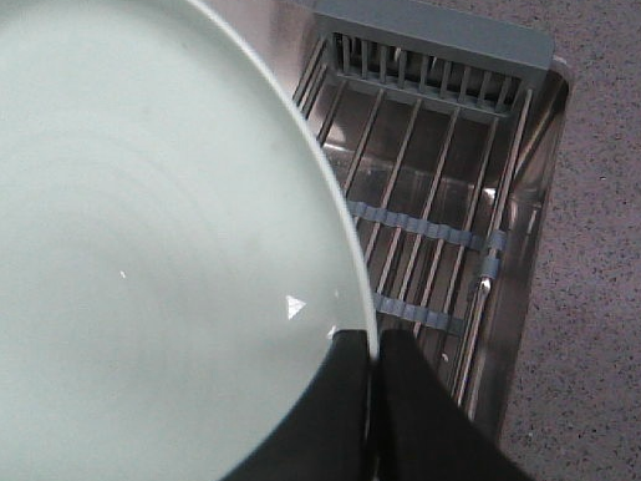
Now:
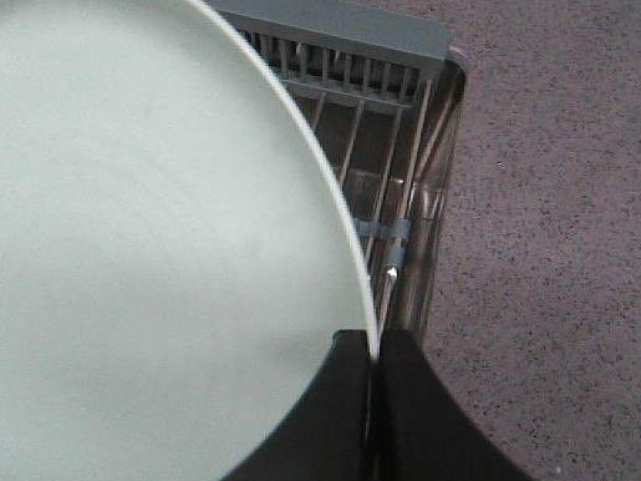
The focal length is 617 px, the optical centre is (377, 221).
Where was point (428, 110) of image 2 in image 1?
[527, 120]
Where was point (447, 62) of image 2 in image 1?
[550, 73]
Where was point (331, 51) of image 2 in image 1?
[430, 57]
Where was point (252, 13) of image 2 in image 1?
[353, 17]
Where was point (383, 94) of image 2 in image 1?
[481, 102]
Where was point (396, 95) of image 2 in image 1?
[493, 103]
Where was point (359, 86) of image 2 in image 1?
[456, 93]
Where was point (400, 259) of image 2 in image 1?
[494, 271]
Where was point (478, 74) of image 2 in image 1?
[583, 85]
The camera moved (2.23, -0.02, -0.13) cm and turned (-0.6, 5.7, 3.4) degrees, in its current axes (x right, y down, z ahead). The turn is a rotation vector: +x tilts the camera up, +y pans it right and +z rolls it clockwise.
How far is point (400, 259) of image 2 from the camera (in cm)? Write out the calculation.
Same point in image 1: (494, 271)
Lens distortion: small
With the camera's turn undone = (494, 271) rotated by (0.6, -5.7, -3.4) degrees = (434, 259)
Disparity in x = 434 - 400 = 34 px
Pixels from centre = 434 - 377 = 57 px
Depth = (focal length * move right - pixels from centre * move ahead) / disparity = (617 * 2.23 - 57 * (-0.13)) / 34 = (1375.91 - (-7.41)) / 34 = 1383.32 / 34 = 40.7 cm
